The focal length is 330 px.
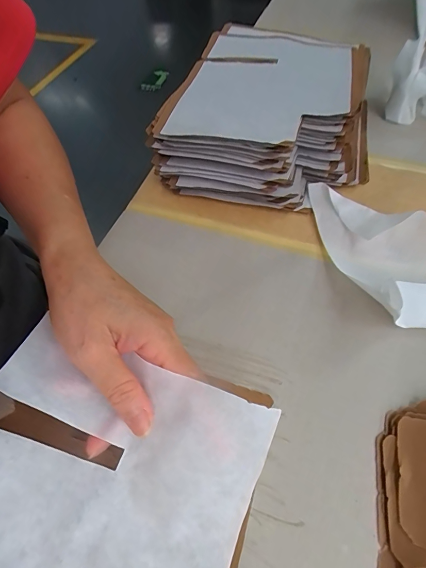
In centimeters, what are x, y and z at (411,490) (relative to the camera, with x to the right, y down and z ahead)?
(12.8, 13.3, 21.6)

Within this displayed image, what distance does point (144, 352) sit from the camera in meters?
0.207

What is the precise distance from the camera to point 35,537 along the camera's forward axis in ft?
0.624

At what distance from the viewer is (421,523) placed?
0.672 feet

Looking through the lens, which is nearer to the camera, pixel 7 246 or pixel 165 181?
pixel 7 246

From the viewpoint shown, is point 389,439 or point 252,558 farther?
point 389,439

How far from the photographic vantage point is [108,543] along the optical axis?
0.640 ft

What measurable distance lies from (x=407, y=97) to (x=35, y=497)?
0.550 metres

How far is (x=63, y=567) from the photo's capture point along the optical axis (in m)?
0.187

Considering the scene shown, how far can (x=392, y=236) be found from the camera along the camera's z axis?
0.326 metres

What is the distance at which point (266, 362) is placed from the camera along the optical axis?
0.275 meters

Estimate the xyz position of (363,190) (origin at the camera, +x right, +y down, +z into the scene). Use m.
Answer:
(0.178, -0.110, 0.396)

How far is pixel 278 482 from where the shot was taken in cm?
23.0

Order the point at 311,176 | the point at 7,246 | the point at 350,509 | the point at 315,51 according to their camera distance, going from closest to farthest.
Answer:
the point at 350,509 < the point at 7,246 < the point at 311,176 < the point at 315,51

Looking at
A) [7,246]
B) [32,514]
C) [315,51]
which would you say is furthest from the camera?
[315,51]

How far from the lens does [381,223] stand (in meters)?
0.338

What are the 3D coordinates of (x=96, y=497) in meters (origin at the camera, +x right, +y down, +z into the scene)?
(-0.070, 0.129, 0.201)

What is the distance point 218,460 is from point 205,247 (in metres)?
0.205

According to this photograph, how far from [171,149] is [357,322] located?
25.3 cm

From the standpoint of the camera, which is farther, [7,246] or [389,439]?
[7,246]

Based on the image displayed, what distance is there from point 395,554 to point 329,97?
14.87 inches

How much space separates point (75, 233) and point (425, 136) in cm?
46.6

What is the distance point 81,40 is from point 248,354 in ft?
8.355
